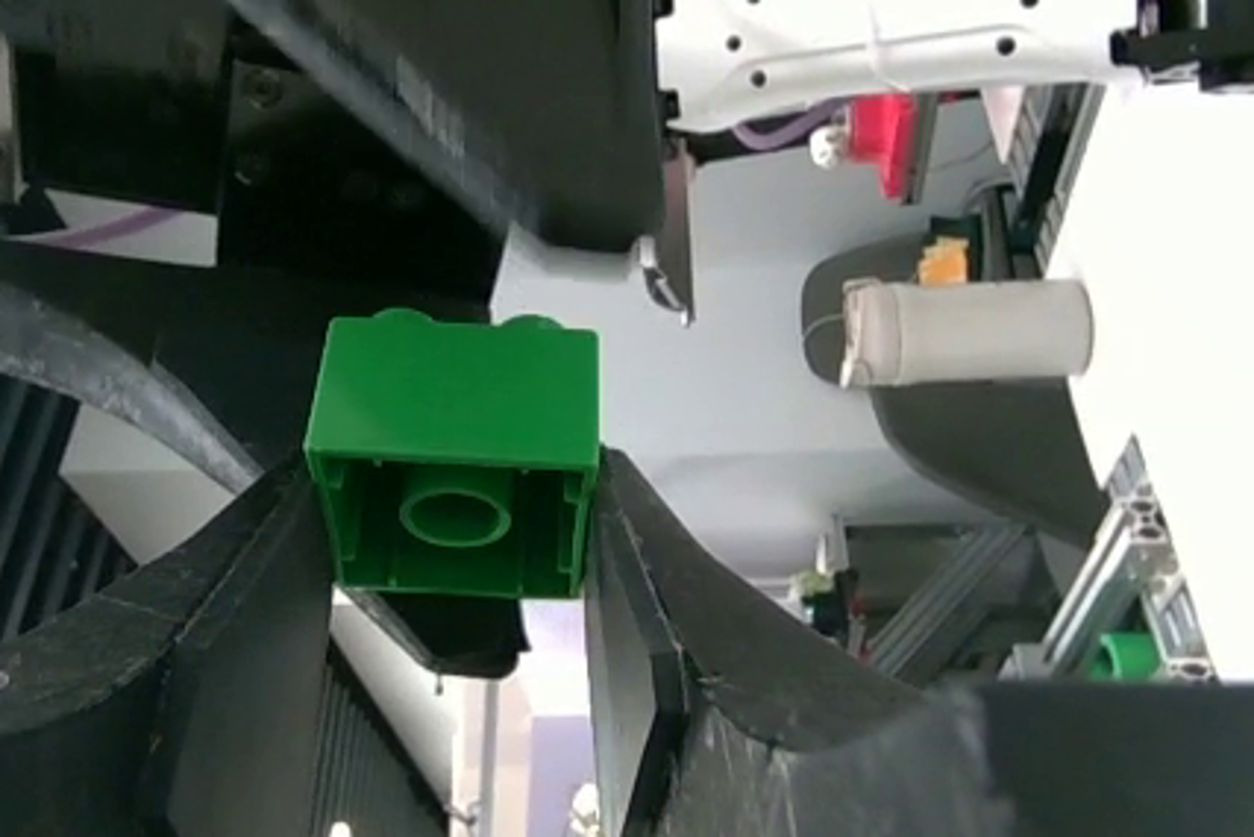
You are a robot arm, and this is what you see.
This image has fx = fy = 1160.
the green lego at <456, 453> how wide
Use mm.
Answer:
30
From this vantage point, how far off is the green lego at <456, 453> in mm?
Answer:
120
